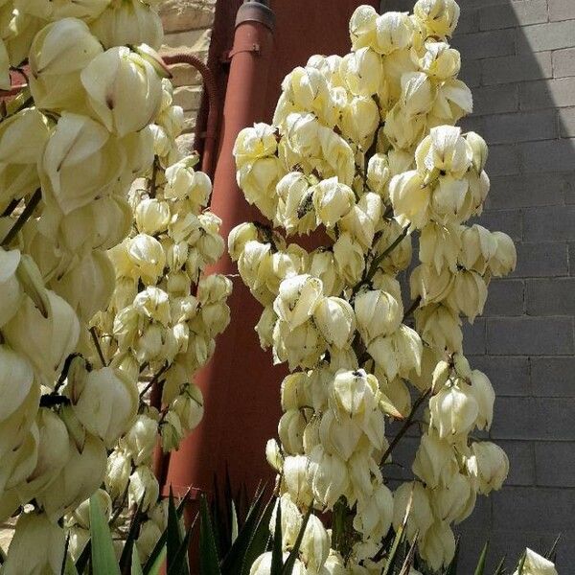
Query: Depth-wise, the surface at (48, 174) or the cinder block at (528, 191): which comes first? Format: JSON
Result: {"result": "surface at (48, 174)"}
Query: Let me know the depth of the surface at (496, 47). Report lengths in meters. No need to be exact. Format: JSON
Result: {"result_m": 4.9}
Query: Is the surface at (288, 207) less than 2 metres from the camera? Format: JSON
Result: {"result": false}
Query: Can you measure the cinder block at (528, 191) to the surface at (288, 207) (meters)? No need to be exact. Format: JSON
Result: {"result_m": 2.2}
Query: distance camera the surface at (346, 8)
Report lengths in meters. No need to be exact. Format: JSON
Result: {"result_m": 4.9}
